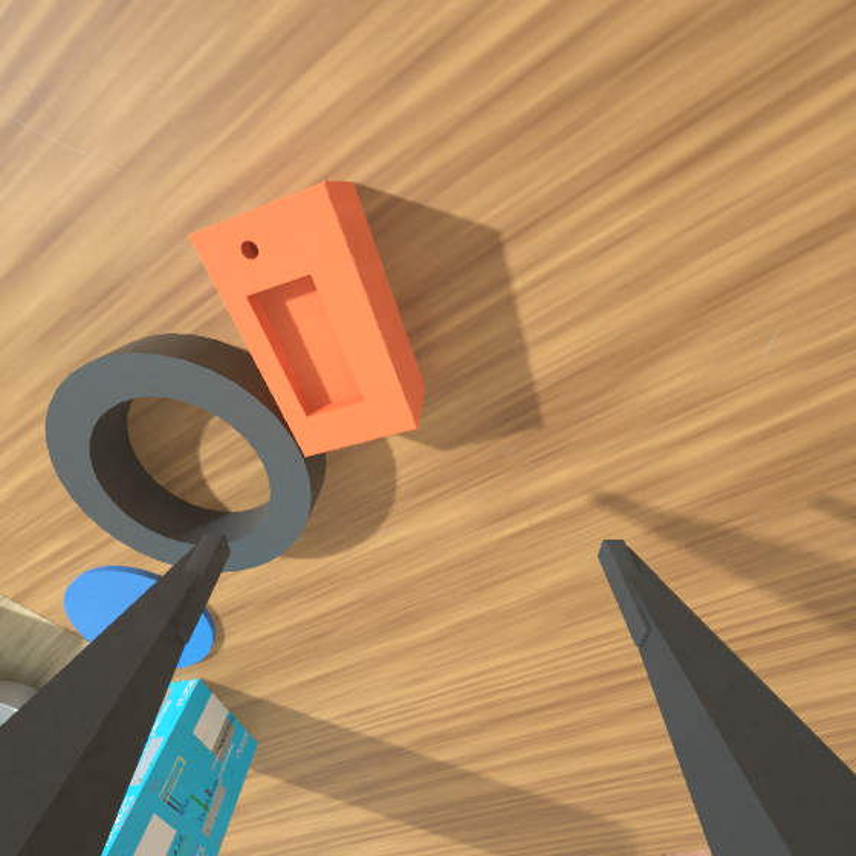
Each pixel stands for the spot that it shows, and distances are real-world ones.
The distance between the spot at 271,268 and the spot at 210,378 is 2 inches.
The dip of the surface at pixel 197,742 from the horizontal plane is 90°.
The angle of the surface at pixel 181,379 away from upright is 90°.
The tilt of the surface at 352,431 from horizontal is 0°.
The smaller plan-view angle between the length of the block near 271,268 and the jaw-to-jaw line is 71°.
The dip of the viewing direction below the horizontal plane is 61°.
